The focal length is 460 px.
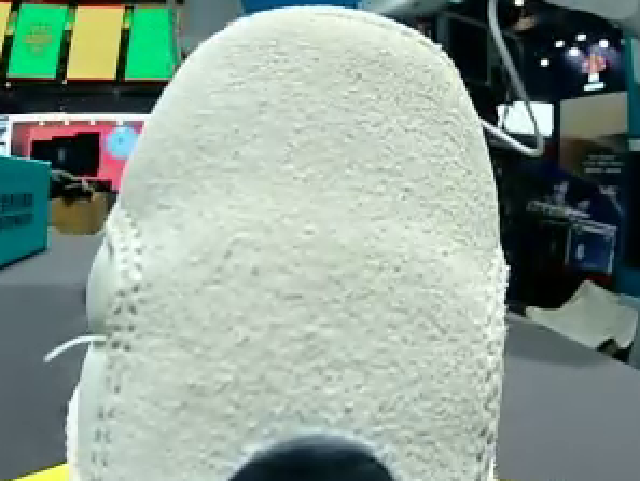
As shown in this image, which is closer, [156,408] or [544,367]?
[156,408]

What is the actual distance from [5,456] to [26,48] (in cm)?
678.5

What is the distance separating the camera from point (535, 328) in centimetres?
43.4

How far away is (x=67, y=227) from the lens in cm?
266.7

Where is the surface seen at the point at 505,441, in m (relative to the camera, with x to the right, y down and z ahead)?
(0.091, 0.092, 0.190)

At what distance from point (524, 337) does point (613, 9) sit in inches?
15.85

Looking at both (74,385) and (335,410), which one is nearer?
(335,410)

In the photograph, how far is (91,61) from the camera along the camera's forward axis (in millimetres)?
5280

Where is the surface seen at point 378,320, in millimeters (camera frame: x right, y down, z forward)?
(7, 9, 53)

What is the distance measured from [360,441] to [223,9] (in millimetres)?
402

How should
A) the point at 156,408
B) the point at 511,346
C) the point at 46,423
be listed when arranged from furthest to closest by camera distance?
1. the point at 511,346
2. the point at 46,423
3. the point at 156,408

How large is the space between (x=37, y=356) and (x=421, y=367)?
0.837ft

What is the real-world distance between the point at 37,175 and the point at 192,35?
1.201 feet

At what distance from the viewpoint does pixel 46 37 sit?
5032 millimetres

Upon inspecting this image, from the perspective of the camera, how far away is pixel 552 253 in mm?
4487

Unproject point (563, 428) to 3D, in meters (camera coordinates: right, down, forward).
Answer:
(0.135, 0.095, 0.206)

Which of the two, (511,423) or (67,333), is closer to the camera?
(511,423)

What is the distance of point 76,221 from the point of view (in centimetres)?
272.5

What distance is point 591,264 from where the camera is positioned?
4.240m

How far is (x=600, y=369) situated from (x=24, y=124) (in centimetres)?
652.0

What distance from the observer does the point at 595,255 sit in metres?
4.256

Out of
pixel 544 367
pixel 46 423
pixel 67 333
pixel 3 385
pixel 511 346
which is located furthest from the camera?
pixel 511 346

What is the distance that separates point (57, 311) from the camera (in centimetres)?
32.4
